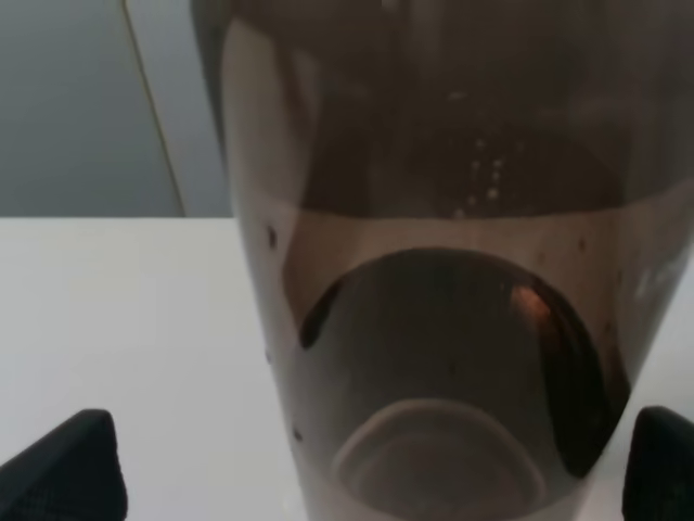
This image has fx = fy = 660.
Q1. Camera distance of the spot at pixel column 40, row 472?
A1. approx. 9.5 centimetres

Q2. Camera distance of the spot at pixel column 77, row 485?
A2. approx. 10.1 centimetres

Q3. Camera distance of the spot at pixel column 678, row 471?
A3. approx. 9.6 centimetres

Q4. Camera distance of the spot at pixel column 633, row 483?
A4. approx. 11.0 centimetres

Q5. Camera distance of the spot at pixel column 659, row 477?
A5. approx. 10.1 centimetres

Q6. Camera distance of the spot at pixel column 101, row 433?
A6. approx. 10.9 centimetres

